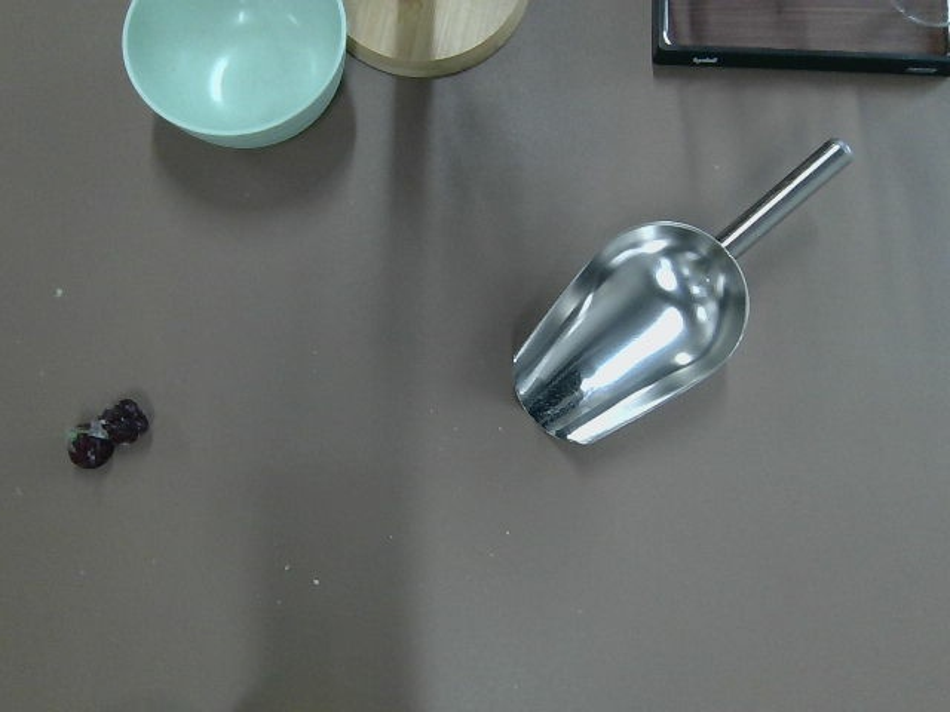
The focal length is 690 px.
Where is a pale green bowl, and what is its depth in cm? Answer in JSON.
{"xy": [242, 73], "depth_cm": 46.0}
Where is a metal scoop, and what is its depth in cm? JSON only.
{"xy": [650, 318], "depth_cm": 41.4}
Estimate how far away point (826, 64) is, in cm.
46.4
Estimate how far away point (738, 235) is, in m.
0.404
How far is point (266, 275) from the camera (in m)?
0.443
